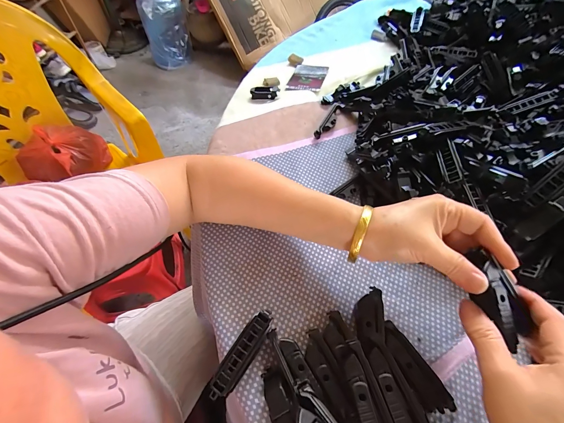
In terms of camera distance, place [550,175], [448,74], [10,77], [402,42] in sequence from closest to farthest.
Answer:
[550,175], [448,74], [402,42], [10,77]

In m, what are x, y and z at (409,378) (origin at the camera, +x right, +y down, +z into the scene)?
(0.110, 0.144, 0.236)

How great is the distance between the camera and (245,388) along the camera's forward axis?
0.246 m

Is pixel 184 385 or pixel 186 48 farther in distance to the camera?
pixel 186 48

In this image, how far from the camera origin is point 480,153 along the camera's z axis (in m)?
0.318

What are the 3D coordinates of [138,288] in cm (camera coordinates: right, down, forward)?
(-44.4, 23.9, 84.6)

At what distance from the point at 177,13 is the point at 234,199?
85.99 inches

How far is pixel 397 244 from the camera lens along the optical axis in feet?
0.740

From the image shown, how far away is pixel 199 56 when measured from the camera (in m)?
2.152

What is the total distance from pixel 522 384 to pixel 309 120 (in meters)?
0.381

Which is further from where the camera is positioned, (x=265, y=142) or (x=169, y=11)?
(x=169, y=11)

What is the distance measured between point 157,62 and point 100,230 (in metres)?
2.414

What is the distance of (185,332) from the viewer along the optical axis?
19.55 inches

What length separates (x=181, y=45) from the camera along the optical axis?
2.032 metres

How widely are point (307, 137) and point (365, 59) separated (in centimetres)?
24.9

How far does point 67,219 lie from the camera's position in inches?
7.90

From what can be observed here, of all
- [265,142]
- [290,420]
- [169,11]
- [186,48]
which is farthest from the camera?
[186,48]

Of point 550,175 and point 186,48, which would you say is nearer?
point 550,175

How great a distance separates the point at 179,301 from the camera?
0.540 meters

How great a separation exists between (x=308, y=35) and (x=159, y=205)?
53.7cm

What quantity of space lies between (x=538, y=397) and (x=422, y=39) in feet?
1.933

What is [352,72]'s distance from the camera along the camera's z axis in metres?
0.503

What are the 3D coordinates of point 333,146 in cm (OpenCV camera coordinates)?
(8.0, -10.0, 42.3)
